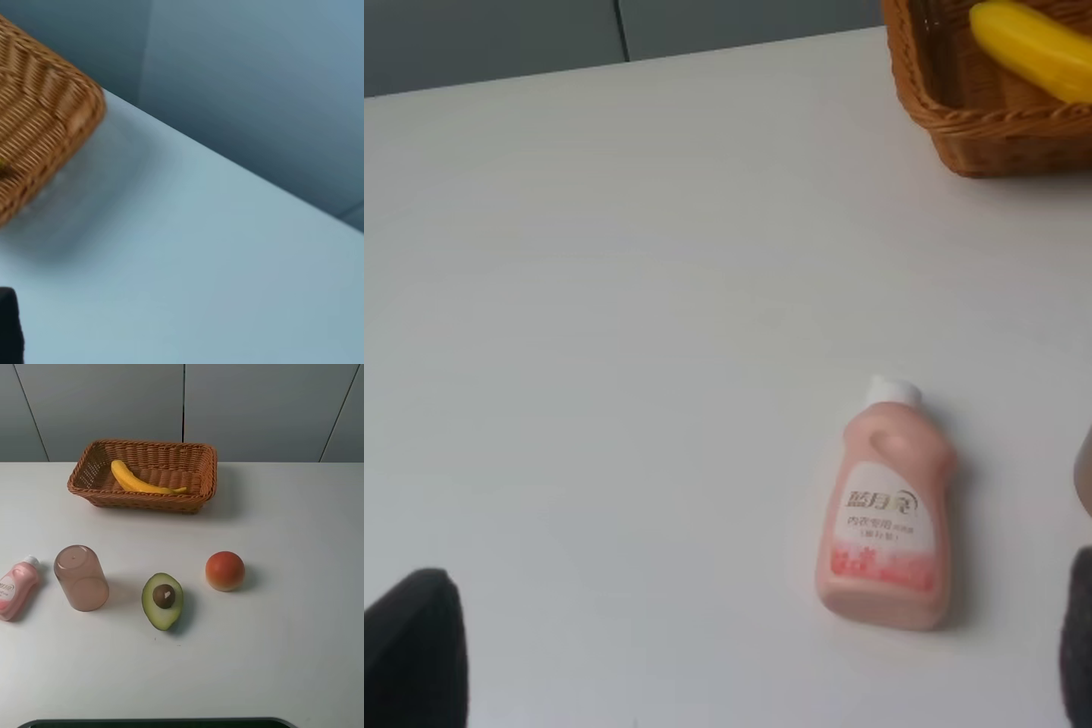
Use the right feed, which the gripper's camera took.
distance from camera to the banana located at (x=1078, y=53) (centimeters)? 51 cm
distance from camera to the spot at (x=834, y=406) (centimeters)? 43 cm
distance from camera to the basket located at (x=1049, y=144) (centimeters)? 47 cm
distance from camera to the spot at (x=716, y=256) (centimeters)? 50 cm
